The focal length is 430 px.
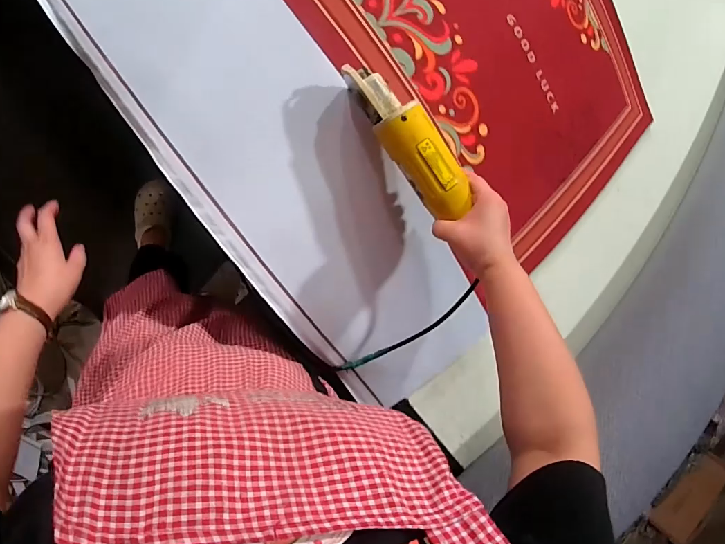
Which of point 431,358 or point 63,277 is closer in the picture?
point 63,277

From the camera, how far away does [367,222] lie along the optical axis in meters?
0.529

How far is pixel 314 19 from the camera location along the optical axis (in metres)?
0.436

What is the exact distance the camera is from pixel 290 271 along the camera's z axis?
0.515 meters

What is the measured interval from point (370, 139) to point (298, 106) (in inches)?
3.75

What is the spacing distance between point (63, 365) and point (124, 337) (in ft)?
2.523

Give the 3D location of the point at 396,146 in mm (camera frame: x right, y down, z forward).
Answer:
(38, -130, 436)

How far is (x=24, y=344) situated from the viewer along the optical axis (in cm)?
27.2

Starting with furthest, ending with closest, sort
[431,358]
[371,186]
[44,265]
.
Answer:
[431,358]
[371,186]
[44,265]

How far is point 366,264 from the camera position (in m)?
0.545

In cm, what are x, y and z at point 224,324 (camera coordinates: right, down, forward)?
(-20.9, 8.4, 63.2)

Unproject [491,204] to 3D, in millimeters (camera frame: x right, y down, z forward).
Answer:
(136, -66, 428)

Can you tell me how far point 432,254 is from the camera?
0.576 m

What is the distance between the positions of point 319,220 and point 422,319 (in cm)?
21.3

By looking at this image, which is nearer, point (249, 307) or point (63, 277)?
point (63, 277)

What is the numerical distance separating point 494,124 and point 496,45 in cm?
11.8

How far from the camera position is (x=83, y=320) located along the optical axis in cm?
100.7

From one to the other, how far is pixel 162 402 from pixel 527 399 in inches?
11.98

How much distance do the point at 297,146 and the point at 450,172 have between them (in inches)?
7.04

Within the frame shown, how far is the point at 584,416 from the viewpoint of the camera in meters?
0.336

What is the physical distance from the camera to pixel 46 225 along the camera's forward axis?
0.359 metres

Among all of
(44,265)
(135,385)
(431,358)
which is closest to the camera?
(44,265)

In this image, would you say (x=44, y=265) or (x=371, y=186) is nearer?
(x=44, y=265)
